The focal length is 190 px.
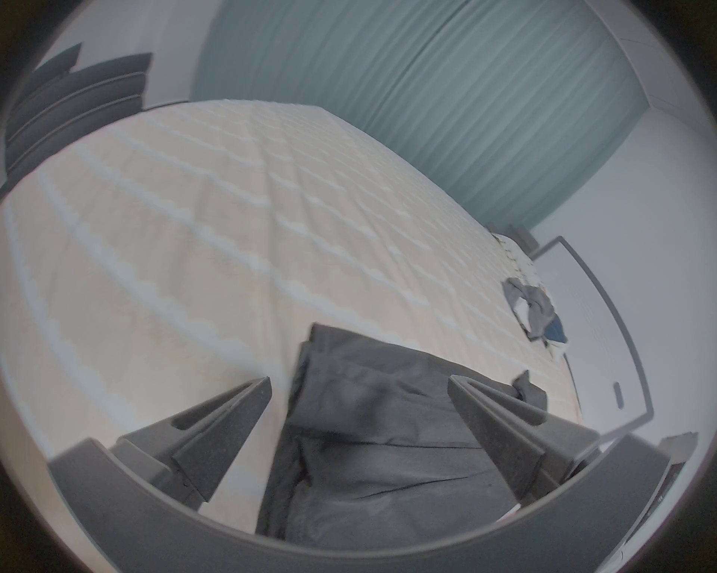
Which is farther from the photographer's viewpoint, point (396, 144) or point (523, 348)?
point (396, 144)

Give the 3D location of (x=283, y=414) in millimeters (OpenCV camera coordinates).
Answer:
(-52, 89, 116)

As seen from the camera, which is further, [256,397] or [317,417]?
[317,417]

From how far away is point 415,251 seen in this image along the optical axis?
346 millimetres

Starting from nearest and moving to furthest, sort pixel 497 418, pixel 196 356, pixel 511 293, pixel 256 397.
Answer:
pixel 497 418, pixel 256 397, pixel 196 356, pixel 511 293

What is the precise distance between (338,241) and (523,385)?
47.3 centimetres

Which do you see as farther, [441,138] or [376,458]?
[441,138]

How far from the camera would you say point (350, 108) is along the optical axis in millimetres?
1056

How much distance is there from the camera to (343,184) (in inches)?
13.69

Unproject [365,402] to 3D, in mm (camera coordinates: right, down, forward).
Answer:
(6, 93, 142)

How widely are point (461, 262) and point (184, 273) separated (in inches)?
21.14

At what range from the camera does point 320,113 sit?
73.8 centimetres

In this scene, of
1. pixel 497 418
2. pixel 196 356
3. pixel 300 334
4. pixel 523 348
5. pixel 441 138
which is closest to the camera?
pixel 497 418

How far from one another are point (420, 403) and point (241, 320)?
17.9cm

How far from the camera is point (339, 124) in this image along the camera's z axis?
75.5 centimetres

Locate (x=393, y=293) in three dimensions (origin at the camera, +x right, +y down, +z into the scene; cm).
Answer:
(4.6, 0.8, 24.8)

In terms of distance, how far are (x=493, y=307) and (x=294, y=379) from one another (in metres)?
0.504

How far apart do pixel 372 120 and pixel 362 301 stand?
149.3 centimetres

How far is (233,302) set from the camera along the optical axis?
0.138m

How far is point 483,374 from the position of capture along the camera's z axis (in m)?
0.261

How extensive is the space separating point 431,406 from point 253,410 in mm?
173

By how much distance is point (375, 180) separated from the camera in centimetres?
45.6

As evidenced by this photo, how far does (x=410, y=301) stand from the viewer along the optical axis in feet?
0.845
